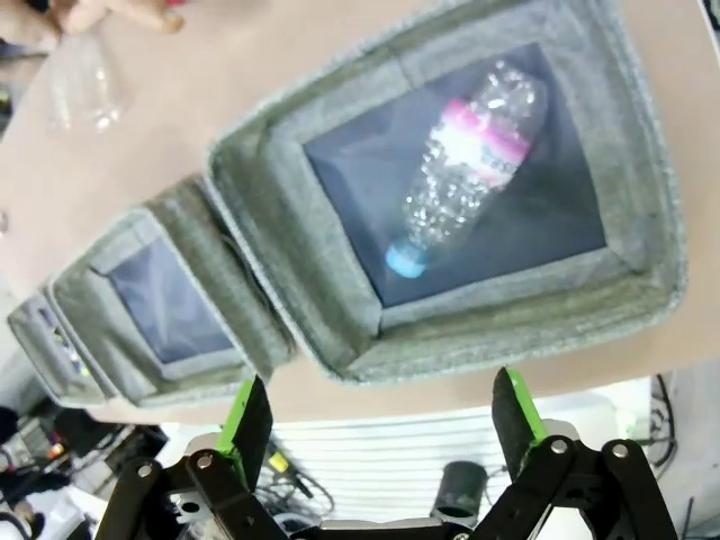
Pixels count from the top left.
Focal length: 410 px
Looking at this photo, what's the depth of the spot at 468,105?

The camera sees the spot at 468,105 at a depth of 23.3 cm.

What's the range from the camera to the spot at 387,396?

From where the picture was taken, the spot at 387,396 is about 43.2 cm away.

In the actual world, the spot at 231,160 is how far from the spot at 468,105?

The distance separating the spot at 231,160 and the spot at 468,105 is roughly 17.3 cm.

Work out how much farther the spot at 610,430 lies from the camera than the spot at 183,483 does.

The spot at 610,430 is farther from the camera than the spot at 183,483 by 35.0 cm.

